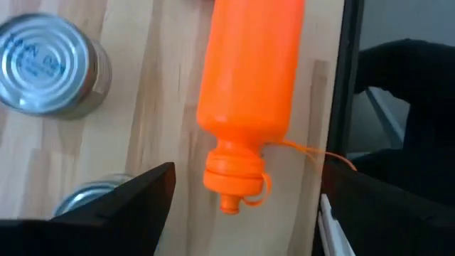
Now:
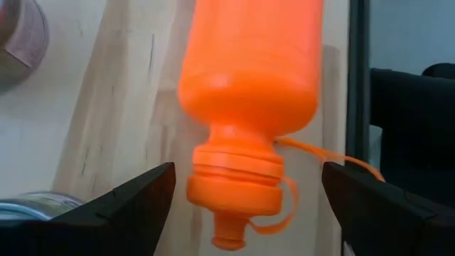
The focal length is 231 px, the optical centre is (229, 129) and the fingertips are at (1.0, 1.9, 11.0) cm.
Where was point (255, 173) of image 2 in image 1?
[240, 172]
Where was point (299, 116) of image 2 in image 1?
[274, 136]
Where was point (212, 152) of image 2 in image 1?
[216, 158]
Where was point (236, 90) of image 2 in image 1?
[230, 124]
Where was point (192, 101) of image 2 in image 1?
[205, 125]
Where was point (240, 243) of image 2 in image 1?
[236, 210]
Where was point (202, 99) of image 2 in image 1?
[211, 125]
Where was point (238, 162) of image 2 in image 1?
[231, 166]
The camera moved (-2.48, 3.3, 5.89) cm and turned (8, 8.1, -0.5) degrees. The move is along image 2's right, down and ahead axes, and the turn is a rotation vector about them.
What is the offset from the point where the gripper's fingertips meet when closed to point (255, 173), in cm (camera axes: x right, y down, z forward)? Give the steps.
Same point in image 1: (240, 172)
Lens distortion: small
Corrected for the turn = (240, 172) rotated by (-8, -8.1, 0.5) degrees = (206, 207)
Parallax in x = 206 − 255 = -49 px
Pixels from centre = 206 − 229 = -23 px
Depth = (focal length × move right − pixels from centre × move ahead) ÷ parallax = (231 × (-2.48) − (-23) × 5.89) ÷ (-49) = (-572.88 − (-135.47)) ÷ (-49) = -437.41 ÷ (-49) = 8.9 cm
Right of the camera = (x − centre x) × depth ÷ focal length = (255 − 229) × 8.9 ÷ 231 = 1.0 cm
Down from the camera = (y − centre y) × depth ÷ focal length = (173 − 129) × 8.9 ÷ 231 = 1.7 cm
Offset = (right, down, depth) − fingertips = (1.0, 1.7, 8.9) − (1.0, 1.9, 11.0) = (0.0, -0.2, -2.1) cm
Is that point where the fingertips would close? yes
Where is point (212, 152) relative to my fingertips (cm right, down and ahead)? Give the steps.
Same point in image 1: (216, 158)
Lens distortion: small
Corrected for the turn = (216, 158) rotated by (-8, -8.1, 0.5) degrees = (181, 192)
Parallax in y = 192 − 152 = 40 px
Pixels from centre = 192 − 129 = 63 px
Depth = (focal length × move down − pixels from centre × move ahead) ÷ parallax = (231 × 3.3 − 63 × 5.89) ÷ 40 = (762.3 − 371.07) ÷ 40 = 391.23 ÷ 40 = 9.8 cm
Right of the camera = (x − centre x) × depth ÷ focal length = (212 − 229) × 9.8 ÷ 231 = -0.7 cm
Down from the camera = (y − centre y) × depth ÷ focal length = (152 − 129) × 9.8 ÷ 231 = 1.0 cm
Offset = (right, down, depth) − fingertips = (-0.7, 1.0, 9.8) − (1.0, 1.9, 11.0) = (-1.7, -0.9, -1.2) cm
Is that point where the fingertips would close? maybe
